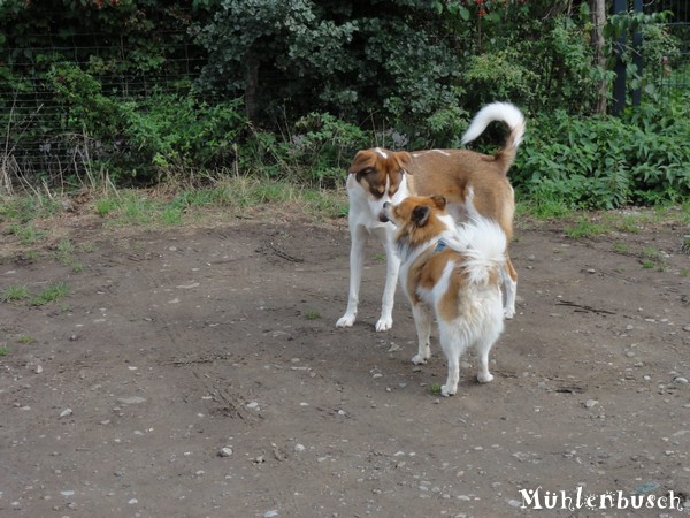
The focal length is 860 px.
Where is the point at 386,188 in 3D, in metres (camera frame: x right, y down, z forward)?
(0.27, -0.46, 5.63)

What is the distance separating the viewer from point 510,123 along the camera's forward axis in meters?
6.50

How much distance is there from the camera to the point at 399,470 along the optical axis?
417 centimetres

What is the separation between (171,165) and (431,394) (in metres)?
5.61

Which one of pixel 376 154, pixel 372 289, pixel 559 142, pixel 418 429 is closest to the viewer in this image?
pixel 418 429

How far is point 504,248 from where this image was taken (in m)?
4.74

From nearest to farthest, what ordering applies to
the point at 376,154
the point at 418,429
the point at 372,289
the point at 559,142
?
1. the point at 418,429
2. the point at 376,154
3. the point at 372,289
4. the point at 559,142

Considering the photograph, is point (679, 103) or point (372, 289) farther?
point (679, 103)

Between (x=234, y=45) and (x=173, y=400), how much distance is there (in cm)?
564

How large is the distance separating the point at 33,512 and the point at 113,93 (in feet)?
23.6

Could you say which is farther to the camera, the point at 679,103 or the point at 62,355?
the point at 679,103

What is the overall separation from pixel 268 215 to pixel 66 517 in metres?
5.30

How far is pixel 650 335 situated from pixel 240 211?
4.58 meters

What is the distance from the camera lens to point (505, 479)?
4.03m

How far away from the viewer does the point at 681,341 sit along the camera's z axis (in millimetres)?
5672

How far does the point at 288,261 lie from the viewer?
762 centimetres

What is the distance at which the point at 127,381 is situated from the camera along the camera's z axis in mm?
5289

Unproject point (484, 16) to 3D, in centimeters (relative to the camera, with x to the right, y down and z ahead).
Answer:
(160, -277, 990)

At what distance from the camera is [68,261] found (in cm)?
758

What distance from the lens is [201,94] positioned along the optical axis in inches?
403

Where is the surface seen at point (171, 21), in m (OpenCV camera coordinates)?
(-2.07, -2.84, 10.33)

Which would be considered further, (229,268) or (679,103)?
(679,103)

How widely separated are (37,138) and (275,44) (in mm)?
3017
